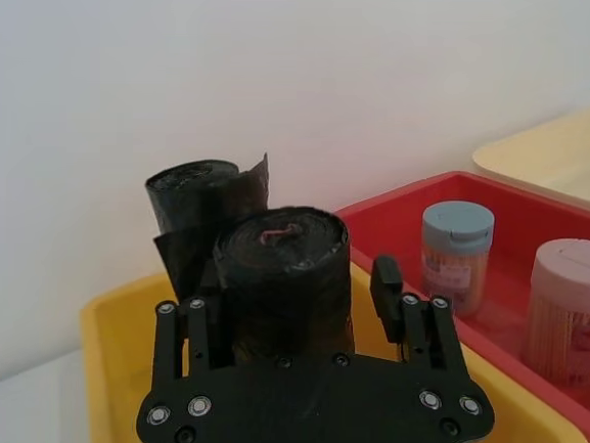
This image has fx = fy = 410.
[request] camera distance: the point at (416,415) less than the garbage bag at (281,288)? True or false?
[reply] True.
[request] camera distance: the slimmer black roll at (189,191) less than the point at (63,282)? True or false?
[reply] True.
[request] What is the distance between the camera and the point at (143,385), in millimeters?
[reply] 287
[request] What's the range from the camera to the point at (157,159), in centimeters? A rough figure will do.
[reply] 33
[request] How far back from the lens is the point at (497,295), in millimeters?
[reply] 333
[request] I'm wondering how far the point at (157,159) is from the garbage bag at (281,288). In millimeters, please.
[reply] 242
